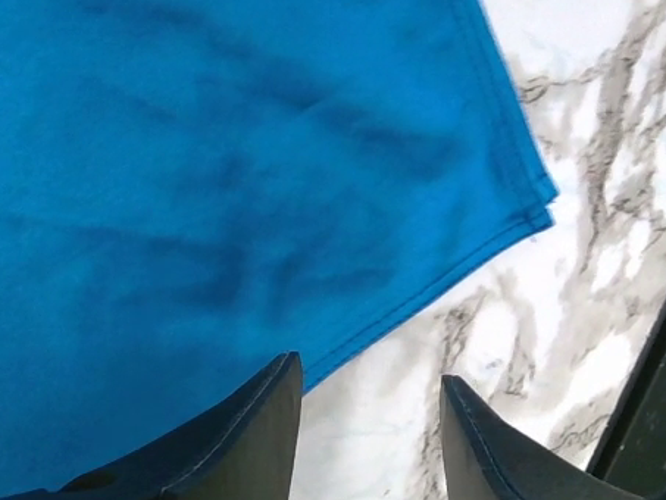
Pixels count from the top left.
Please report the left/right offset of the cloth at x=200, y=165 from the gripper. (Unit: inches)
The lateral shift required before the jaws line up with the cloth at x=200, y=165 is 2 inches to the left.
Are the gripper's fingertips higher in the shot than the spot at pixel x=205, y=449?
Yes.
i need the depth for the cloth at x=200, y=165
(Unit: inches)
The range from the camera to the cloth at x=200, y=165 is 7 inches.
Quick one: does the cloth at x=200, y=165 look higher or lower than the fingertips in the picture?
The cloth at x=200, y=165 is higher in the picture.
